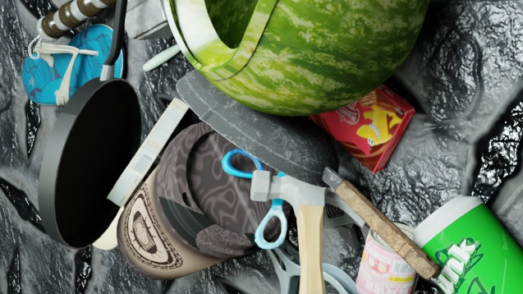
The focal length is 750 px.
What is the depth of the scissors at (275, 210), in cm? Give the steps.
Edge pixels: (221, 159), (321, 206)
Actual size across the view ≈ 13.1 cm
Size in the image = sqrt((321 - 221)^2 + (206 - 159)^2) = 110 px
Distance = focal length * actual size / size in the image = 750 * 13.1 / 110 = 89.3 cm
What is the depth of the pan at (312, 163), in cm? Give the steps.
Edge pixels: (177, 83), (438, 268)
Actual size across the view ≈ 33.3 cm
Size in the image = sqrt((438 - 177)^2 + (268 - 83)^2) = 320 px
Distance = focal length * actual size / size in the image = 750 * 33.3 / 320 = 78.0 cm
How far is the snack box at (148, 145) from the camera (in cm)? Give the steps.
Edge pixels: (183, 100), (114, 203)
Actual size across the view ≈ 16.9 cm
Size in the image = sqrt((183 - 114)^2 + (203 - 100)^2) = 124 px
Distance = focal length * actual size / size in the image = 750 * 16.9 / 124 = 102.2 cm
